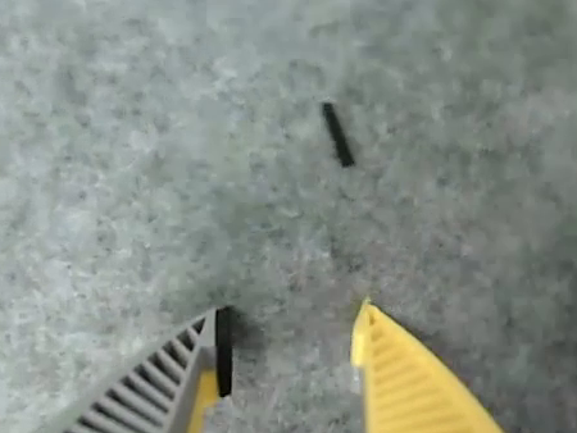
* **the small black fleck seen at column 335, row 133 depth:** 108 mm
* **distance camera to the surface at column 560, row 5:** 105 mm
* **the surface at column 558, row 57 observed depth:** 107 mm
